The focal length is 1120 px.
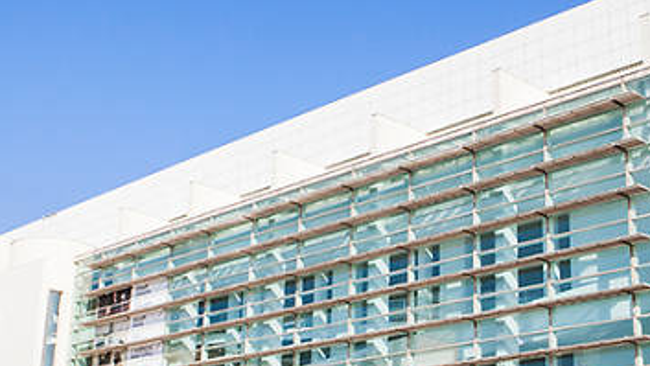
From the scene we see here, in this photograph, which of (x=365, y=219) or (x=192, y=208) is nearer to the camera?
(x=365, y=219)

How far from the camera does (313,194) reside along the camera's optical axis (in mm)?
41438

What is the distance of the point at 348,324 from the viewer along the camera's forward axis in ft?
126

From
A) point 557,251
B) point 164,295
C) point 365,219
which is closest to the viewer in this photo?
point 557,251

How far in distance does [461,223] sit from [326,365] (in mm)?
7561

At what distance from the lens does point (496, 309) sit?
3310cm

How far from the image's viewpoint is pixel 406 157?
124ft

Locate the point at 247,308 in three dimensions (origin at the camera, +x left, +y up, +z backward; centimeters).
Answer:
(298, -486, -4361)

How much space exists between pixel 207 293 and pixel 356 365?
9811 millimetres

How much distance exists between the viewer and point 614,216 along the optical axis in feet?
102

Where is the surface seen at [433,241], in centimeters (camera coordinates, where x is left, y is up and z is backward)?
(-351, -190, -3601)

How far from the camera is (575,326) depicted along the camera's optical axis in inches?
1216

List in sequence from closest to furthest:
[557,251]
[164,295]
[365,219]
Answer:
[557,251], [365,219], [164,295]

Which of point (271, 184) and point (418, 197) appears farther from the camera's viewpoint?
point (271, 184)

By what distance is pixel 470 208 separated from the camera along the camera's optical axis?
35.3 metres

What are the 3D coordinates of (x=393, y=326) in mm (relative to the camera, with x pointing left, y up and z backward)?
(-2235, -4712, -36573)

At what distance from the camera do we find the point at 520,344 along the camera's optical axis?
3233 cm

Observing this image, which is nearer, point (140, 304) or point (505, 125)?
point (505, 125)

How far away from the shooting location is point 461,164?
1424 inches

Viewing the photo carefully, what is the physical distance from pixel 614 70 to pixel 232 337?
18.1m

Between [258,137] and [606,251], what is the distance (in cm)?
2353

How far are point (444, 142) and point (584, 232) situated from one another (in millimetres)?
6605

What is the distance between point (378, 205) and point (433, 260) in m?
3.56
